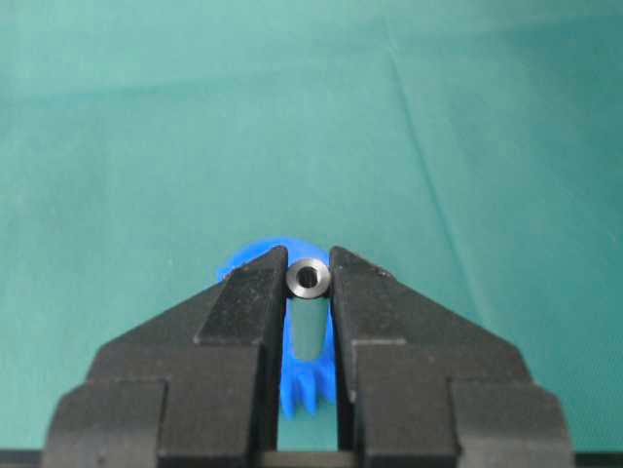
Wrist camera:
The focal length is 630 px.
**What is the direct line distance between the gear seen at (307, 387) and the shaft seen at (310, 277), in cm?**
Roughly 10.4 centimeters in a straight line.

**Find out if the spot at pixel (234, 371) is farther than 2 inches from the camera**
yes

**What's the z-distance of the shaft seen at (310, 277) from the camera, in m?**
Maybe 0.144 meters.

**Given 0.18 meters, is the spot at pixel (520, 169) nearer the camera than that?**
no

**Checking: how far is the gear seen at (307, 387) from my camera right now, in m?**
About 0.237 meters.

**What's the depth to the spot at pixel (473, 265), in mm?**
Depth: 292 millimeters.

